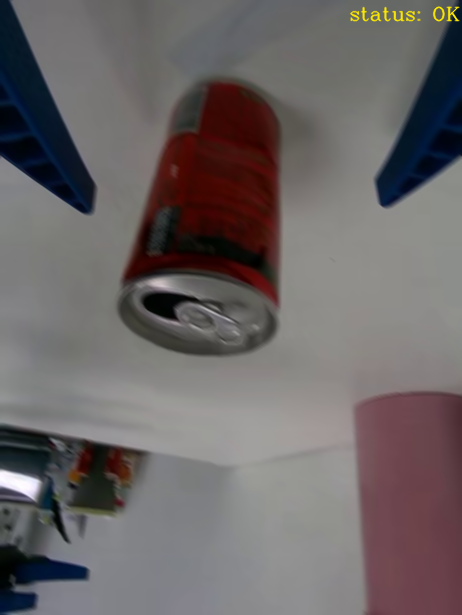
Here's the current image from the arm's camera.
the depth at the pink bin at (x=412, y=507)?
Close to 0.389 m.
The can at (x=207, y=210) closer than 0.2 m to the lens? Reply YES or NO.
YES.
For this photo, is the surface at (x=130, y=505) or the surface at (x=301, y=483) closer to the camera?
The closer one is the surface at (x=301, y=483).
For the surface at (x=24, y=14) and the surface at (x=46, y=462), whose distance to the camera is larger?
The surface at (x=46, y=462) sits farther back.
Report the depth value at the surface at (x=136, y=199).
The surface at (x=136, y=199) sits about 0.216 m away.
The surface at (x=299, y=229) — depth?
It's 0.226 m away.
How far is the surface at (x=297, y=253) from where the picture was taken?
It's about 0.246 m away.
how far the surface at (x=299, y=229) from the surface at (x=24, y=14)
I'd say 0.159 m.
